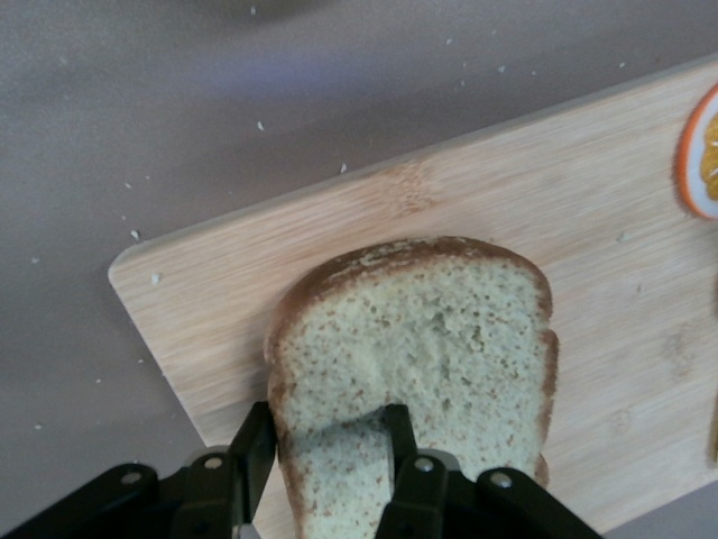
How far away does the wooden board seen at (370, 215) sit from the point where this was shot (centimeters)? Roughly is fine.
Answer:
14
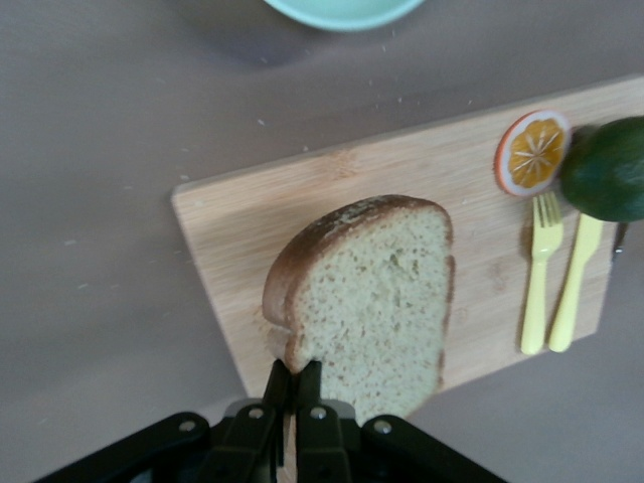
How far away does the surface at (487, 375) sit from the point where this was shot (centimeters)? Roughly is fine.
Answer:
38
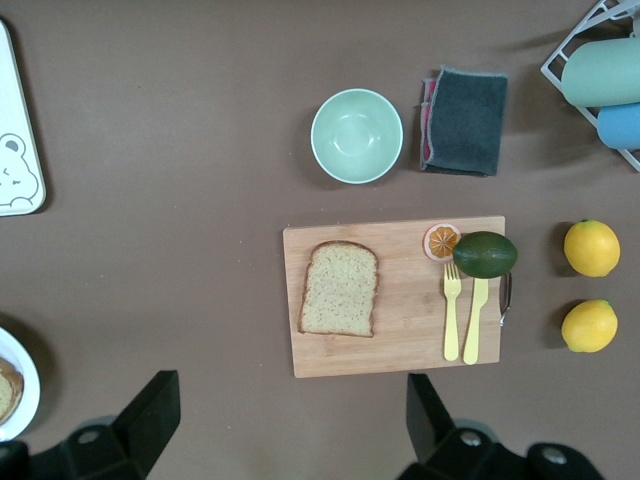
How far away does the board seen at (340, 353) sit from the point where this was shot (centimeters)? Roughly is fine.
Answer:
60
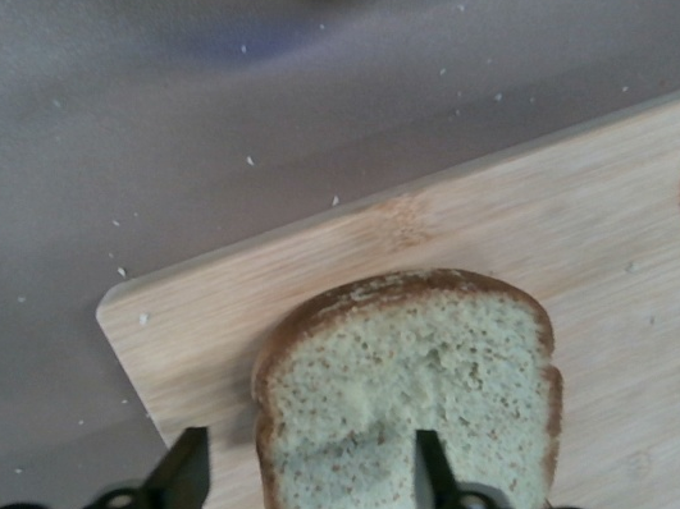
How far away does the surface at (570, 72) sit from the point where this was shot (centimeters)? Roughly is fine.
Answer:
17
